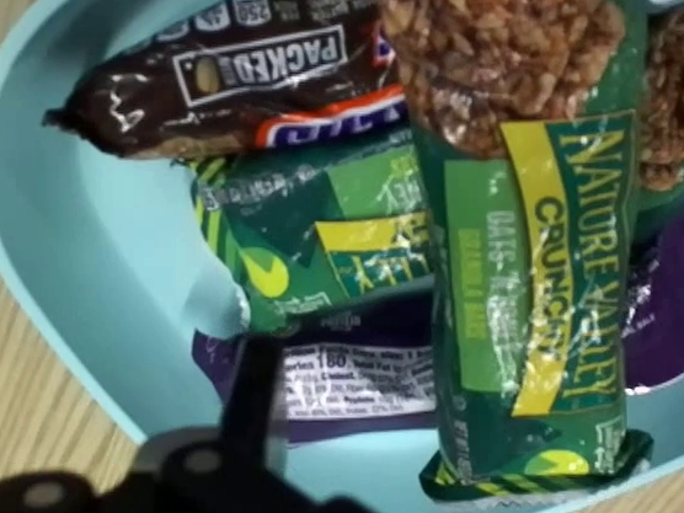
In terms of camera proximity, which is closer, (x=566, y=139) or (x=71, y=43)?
(x=566, y=139)

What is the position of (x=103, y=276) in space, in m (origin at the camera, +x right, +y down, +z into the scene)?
(-0.063, 0.005, 0.239)

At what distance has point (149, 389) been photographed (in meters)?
0.240

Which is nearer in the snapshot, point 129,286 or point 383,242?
point 383,242

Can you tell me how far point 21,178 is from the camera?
0.694 feet

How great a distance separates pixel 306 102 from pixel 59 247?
7.4cm

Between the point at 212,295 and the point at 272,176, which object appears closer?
the point at 272,176

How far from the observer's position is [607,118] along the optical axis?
0.565 feet

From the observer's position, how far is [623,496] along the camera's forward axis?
0.286m

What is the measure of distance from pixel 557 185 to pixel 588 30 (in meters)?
0.030

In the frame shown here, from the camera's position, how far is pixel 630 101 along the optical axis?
174 millimetres

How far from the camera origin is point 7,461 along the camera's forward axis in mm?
285

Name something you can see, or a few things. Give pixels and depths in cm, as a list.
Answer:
- green granola bar (523, 241): 18.3 cm
- light blue dish (60, 203): 22.4 cm
- dark brown chocolate bar (266, 54): 19.9 cm

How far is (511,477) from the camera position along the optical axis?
0.684 feet

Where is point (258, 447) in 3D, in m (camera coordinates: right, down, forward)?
(-0.012, 0.027, 0.125)

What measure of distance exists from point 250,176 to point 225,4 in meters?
0.039

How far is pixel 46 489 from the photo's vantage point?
0.109 meters

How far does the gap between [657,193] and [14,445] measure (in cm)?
20.4
